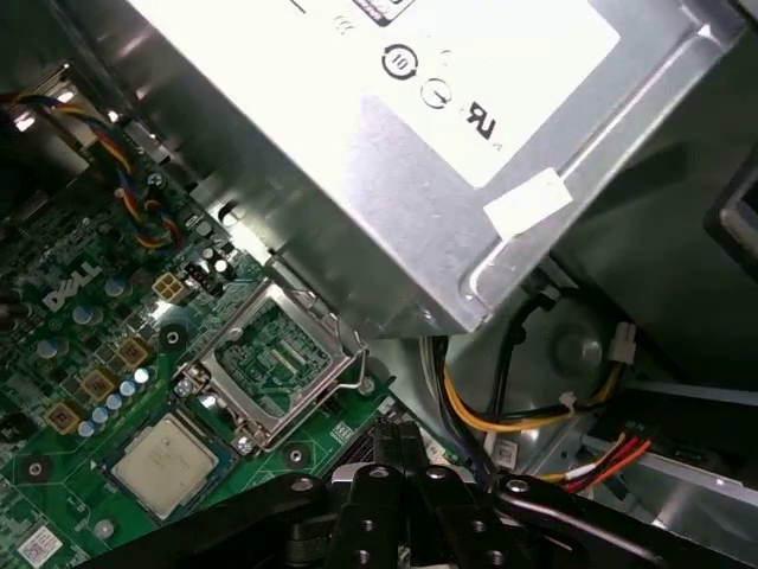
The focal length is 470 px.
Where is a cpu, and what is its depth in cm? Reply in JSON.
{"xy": [167, 464], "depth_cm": 19.4}
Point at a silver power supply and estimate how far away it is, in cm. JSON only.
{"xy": [391, 132], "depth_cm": 7.9}
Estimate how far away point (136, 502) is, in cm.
19.4
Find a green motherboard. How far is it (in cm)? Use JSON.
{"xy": [71, 356], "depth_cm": 19.9}
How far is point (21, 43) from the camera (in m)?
0.152
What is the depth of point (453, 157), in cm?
8.0
